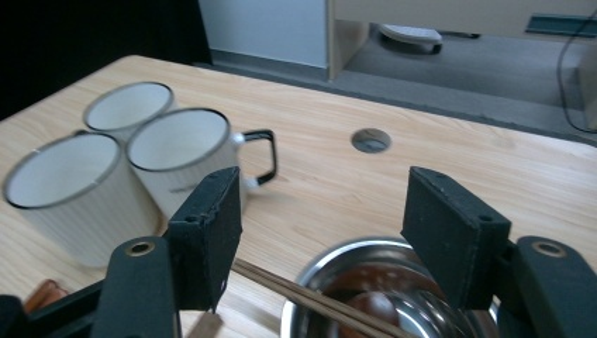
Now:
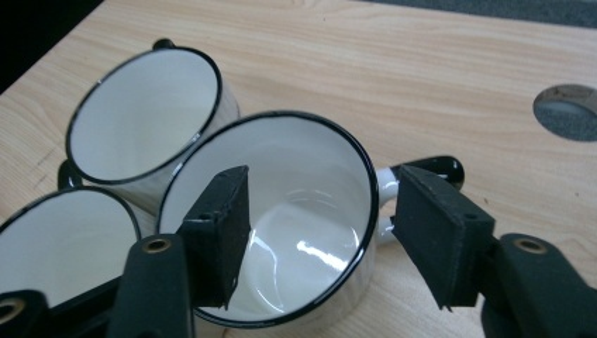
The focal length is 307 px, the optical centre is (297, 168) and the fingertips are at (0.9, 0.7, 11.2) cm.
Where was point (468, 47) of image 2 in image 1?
[326, 108]
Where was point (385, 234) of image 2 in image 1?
[251, 186]
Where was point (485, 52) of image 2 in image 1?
[334, 111]
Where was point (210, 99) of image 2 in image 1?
[163, 101]
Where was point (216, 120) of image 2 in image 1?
[166, 110]
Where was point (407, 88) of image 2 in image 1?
[288, 126]
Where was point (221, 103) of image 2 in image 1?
[171, 104]
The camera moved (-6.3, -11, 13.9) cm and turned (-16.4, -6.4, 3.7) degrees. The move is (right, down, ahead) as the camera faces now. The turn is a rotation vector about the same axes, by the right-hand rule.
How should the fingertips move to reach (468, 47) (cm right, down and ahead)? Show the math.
Same point in image 1: (326, 108)
Lens distortion: small
Corrected for the turn = (326, 108) rotated by (16.4, 6.4, -3.7) degrees = (359, 3)
Shift in x = 359 - 468 = -109 px
Pixels from centre = 359 - 297 = 62 px
Depth = (focal length · move right - pixels from centre · move ahead) / shift = (307 · (-6.3) - 62 · 13.9) / (-109) = (-1934.1 - 861.8) / (-109) = -2795.9 / (-109) = 25.7 cm
Right of the camera ≈ 14.5 cm
Down from the camera ≈ -10.3 cm
From the fingertips = (right, down, depth) - fingertips = (14.5, -10.3, 25.7) - (0.9, 0.7, 11.2) = (13.6, -11.0, 14.5) cm
Between the fingers? no
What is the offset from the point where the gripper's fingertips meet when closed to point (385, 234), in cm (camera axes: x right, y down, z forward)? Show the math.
Same point in image 1: (251, 186)
Lens distortion: small
Corrected for the turn = (251, 186) rotated by (16.4, 6.4, -3.7) degrees = (284, 99)
Shift in y = 99 - 234 = -135 px
Pixels from centre = 99 - 168 = -69 px
Depth = (focal length · move down - pixels from centre · move ahead) / shift = (307 · (-11) - (-69) · 13.9) / (-135) = (-3377 - (-959.1)) / (-135) = -2417.9 / (-135) = 17.9 cm
Right of the camera = (x - centre x) · depth / focal length = (385 - 297) · 17.9 / 307 = 5.1 cm
Down from the camera = (y - centre y) · depth / focal length = (234 - 168) · 17.9 / 307 = 3.8 cm
From the fingertips = (right, down, depth) - fingertips = (5.1, 3.8, 17.9) - (0.9, 0.7, 11.2) = (4.2, 3.1, 6.7) cm
Between the fingers? no
